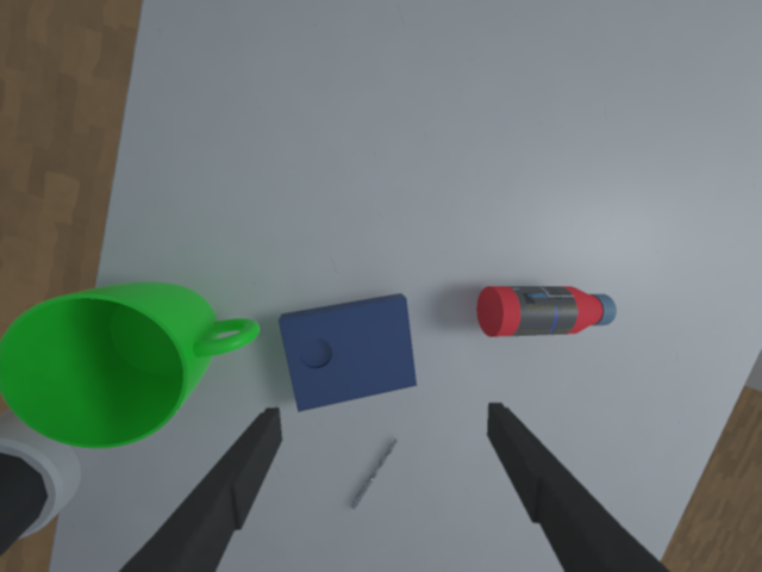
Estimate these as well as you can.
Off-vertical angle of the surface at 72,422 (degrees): 1
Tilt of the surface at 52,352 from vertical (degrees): 3
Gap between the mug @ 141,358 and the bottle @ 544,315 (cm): 19
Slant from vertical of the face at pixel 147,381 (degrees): 11
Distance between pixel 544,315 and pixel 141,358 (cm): 32
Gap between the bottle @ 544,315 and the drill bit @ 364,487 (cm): 13
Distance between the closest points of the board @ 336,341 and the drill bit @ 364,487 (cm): 6
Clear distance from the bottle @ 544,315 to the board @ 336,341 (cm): 7
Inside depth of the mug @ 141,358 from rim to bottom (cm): 7
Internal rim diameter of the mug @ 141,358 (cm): 9
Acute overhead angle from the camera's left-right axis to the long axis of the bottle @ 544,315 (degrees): 2
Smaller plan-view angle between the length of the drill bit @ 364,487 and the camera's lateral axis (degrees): 58
